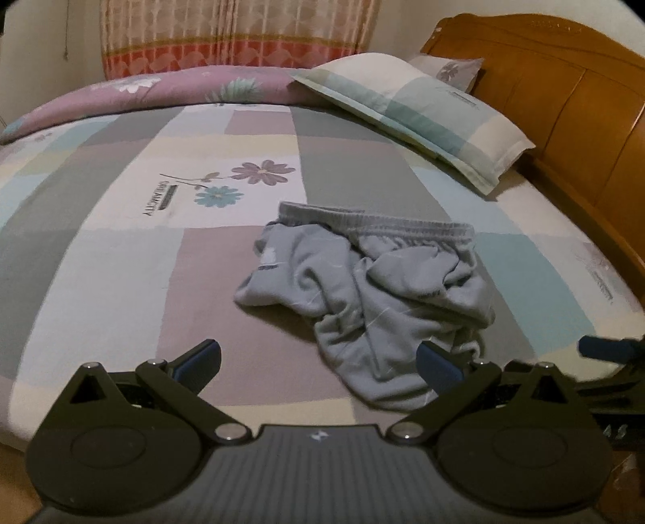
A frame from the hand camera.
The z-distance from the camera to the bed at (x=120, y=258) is 30 cm.
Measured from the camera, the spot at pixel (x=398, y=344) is 23 cm away.
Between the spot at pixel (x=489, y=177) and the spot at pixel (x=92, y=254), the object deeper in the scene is the spot at pixel (x=489, y=177).
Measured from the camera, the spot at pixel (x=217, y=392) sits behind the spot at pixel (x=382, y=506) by 18 cm.
